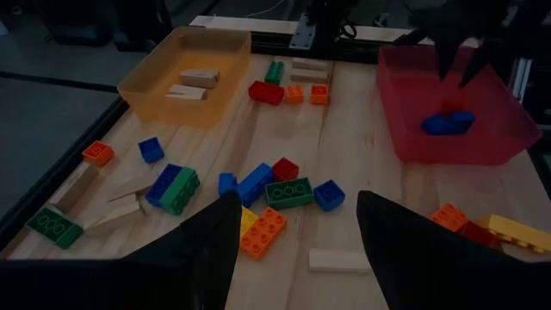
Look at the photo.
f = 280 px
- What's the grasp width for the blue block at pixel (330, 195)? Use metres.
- Roughly 0.037 m.
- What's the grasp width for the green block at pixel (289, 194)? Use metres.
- Roughly 0.037 m.
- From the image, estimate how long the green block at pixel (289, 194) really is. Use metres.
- Approximately 0.065 m.
